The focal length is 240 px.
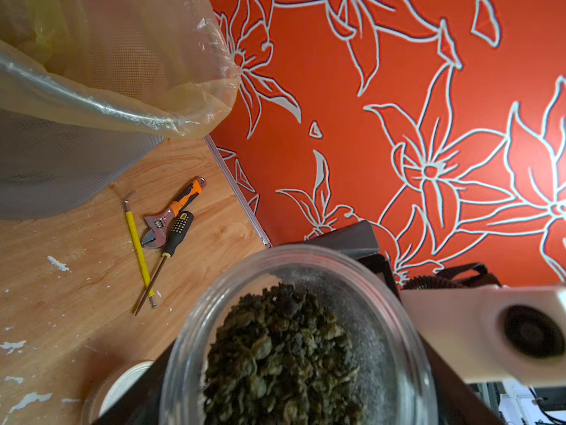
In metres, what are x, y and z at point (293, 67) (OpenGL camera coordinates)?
(0.027, 0.332, -0.573)

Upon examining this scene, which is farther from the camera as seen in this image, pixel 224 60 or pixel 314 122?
pixel 314 122

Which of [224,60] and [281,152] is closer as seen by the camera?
[224,60]

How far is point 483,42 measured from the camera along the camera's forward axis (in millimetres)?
412

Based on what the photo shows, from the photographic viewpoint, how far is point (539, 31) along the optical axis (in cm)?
37.6

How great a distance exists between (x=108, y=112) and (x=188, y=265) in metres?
0.36

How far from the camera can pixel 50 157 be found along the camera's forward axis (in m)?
0.25

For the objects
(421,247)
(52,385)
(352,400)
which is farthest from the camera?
(421,247)

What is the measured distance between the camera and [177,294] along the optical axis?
1.485 ft

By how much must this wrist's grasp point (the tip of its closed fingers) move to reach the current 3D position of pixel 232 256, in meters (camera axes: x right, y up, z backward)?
(-0.125, -0.051, -0.490)

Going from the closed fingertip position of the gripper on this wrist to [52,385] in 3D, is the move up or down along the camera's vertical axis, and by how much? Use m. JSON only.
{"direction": "down", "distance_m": 0.143}

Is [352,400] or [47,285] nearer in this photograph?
[352,400]

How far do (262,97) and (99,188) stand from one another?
0.43 meters

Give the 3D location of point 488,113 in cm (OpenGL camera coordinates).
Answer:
(40.8, 18.4, -44.2)

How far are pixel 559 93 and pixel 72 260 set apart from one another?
0.83m

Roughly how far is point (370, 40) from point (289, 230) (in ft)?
1.64

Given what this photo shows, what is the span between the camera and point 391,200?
1.912 feet

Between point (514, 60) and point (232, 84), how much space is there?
1.682 ft

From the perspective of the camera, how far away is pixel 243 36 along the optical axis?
598mm

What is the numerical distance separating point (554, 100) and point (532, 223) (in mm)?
228

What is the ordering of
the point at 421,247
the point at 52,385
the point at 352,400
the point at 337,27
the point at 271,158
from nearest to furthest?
the point at 352,400 < the point at 52,385 < the point at 337,27 < the point at 421,247 < the point at 271,158

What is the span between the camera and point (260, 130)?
67.0 centimetres

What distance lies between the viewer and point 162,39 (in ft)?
1.05

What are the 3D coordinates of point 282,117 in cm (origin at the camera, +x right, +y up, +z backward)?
(0.2, 23.8, -62.8)

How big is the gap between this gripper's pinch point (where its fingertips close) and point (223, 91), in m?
0.25

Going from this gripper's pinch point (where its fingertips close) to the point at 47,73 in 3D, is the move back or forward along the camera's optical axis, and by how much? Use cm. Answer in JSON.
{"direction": "forward", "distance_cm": 5.1}

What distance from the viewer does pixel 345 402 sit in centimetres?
6.2
